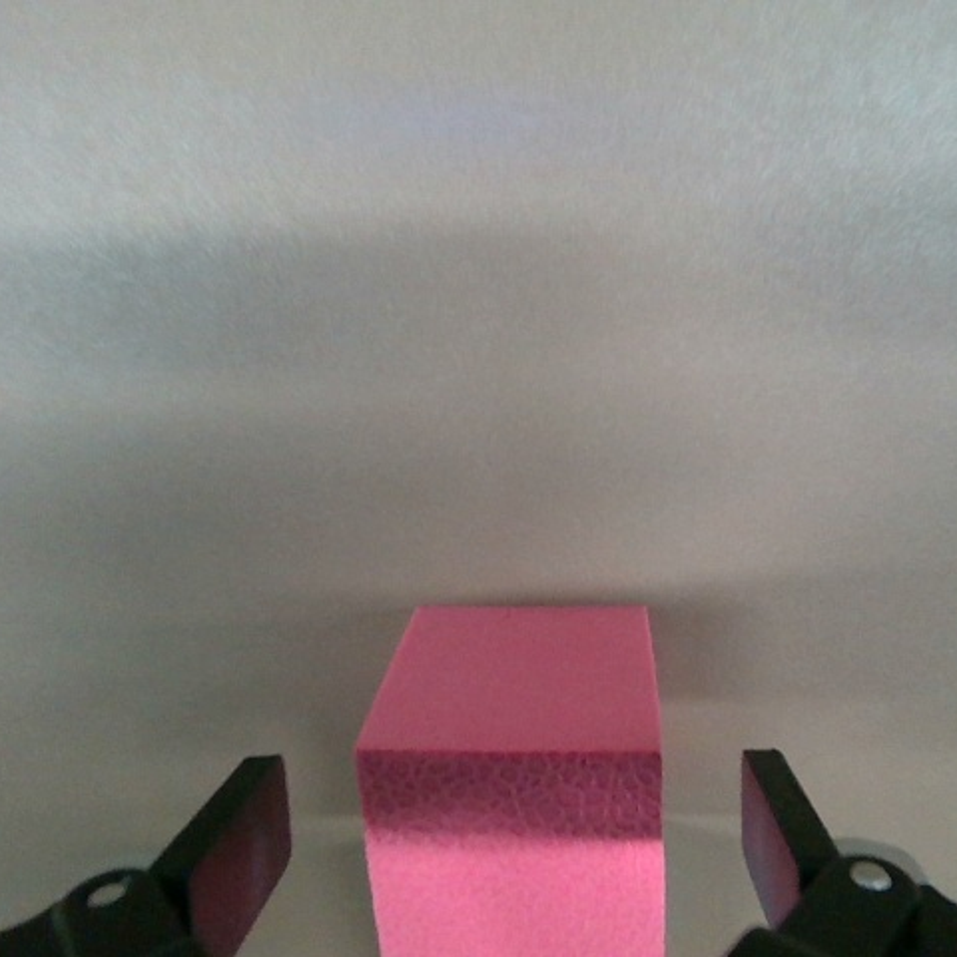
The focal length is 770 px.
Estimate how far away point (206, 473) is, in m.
0.189
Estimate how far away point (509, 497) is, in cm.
18.7
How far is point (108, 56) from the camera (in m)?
0.159
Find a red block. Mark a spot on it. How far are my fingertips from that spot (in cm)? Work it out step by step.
Where the fingertips would meet: pixel (518, 762), depth ~ 16.4 cm
Red block: pixel (509, 770), depth ~ 13.9 cm
Ahead = object depth - fingertip depth = 13.9 - 16.4 = -2.5 cm
Right of the fingertips ~ 0.0 cm
Down from the fingertips ~ -0.7 cm
Distance = sqrt(ahead**2 + right**2 + down**2) = sqrt((-2.5)**2 + 0.0**2 + (-0.7)**2) = 2.6 cm
